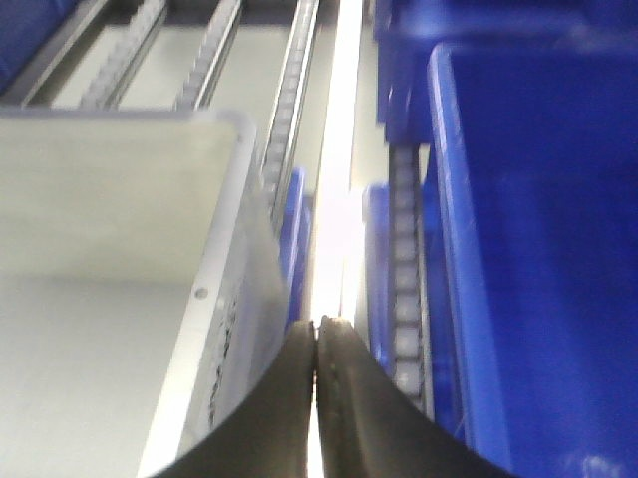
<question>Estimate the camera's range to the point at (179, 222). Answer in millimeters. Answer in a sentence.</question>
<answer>Its depth is about 412 mm.</answer>
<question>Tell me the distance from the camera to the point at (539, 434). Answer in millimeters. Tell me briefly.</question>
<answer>Around 403 mm.</answer>
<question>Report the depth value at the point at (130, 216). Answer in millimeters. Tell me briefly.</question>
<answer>415 mm, roughly.</answer>
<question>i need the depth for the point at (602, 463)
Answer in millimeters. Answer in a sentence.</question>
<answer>I'd estimate 387 mm.</answer>
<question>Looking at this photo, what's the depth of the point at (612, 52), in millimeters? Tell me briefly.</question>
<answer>466 mm, roughly.</answer>
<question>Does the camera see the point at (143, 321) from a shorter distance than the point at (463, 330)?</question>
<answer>no</answer>
